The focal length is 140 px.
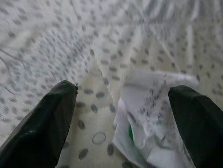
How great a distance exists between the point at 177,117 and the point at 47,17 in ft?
0.544

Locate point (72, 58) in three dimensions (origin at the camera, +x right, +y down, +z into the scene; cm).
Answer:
(-3.9, -2.5, 14.1)

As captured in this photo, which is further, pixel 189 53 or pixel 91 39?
pixel 189 53

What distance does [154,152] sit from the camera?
9.5 cm

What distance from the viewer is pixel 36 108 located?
0.211 ft

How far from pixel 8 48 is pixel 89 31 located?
0.083 metres

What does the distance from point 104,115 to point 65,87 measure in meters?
0.048

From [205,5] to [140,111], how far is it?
326 millimetres

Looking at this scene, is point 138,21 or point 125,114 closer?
point 125,114

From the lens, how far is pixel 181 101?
8.3 centimetres

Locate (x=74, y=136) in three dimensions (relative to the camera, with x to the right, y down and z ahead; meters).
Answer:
(-0.027, 0.039, 0.105)

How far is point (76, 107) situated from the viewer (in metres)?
0.118

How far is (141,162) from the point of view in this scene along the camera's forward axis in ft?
0.321

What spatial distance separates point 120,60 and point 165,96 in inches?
2.68

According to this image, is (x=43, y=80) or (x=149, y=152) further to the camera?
(x=43, y=80)

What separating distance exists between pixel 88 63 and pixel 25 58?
0.058 metres

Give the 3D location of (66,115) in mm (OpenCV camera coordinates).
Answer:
(-25, 18, 80)

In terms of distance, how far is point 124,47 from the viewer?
170 millimetres

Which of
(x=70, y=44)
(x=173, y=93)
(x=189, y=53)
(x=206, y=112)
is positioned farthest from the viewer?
(x=189, y=53)

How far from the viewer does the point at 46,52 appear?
13.7 centimetres

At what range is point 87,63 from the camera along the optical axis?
14.3 centimetres

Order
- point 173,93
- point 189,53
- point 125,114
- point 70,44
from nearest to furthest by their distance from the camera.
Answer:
point 173,93, point 125,114, point 70,44, point 189,53

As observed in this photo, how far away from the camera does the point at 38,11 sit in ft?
0.530
